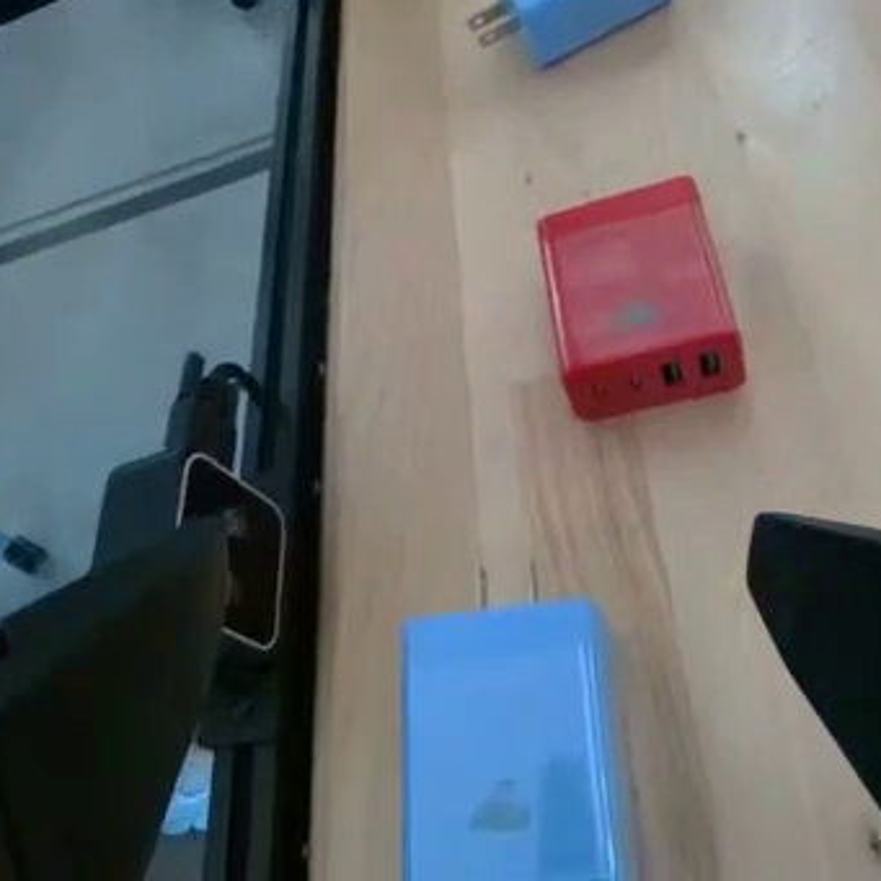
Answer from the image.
Q1. If you listed the objects in the order a Hebrew reader scans a line, which comes last, the red plug block seen at (636, 293) or the light-blue plug block seen at (502, 729)?
A1. the light-blue plug block

Q2. Would the left-right distance between the light-blue plug block seen at (502, 729) and the red plug block seen at (636, 293) start shrinking if the light-blue plug block seen at (502, 729) rolled toward the right of the picture?
A2. yes

Q3. Starting a slow downward pan at the top of the picture, which would a viewer see before the other: the light-blue plug block seen at (502, 729) or the red plug block seen at (636, 293)?
A3. the red plug block

